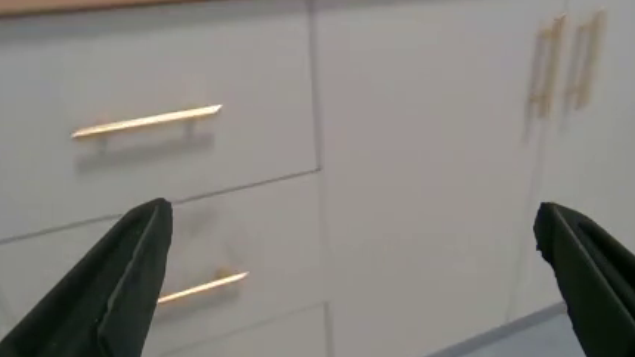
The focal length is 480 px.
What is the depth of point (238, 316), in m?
0.70
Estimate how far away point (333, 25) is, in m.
0.55
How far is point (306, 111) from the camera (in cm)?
58.7
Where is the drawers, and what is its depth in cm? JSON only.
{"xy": [146, 168], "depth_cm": 53.5}
